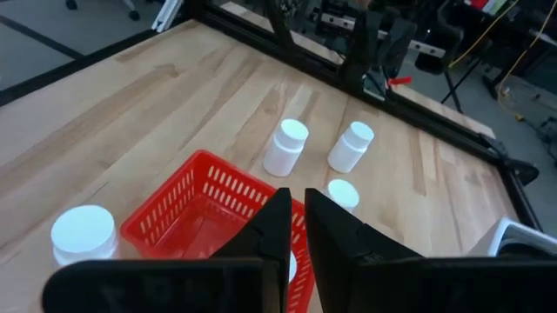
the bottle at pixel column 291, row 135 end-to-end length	7.7 centimetres
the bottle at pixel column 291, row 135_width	3.7 centimetres
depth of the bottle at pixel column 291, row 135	33.1 centimetres
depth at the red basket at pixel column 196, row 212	29.8 centimetres
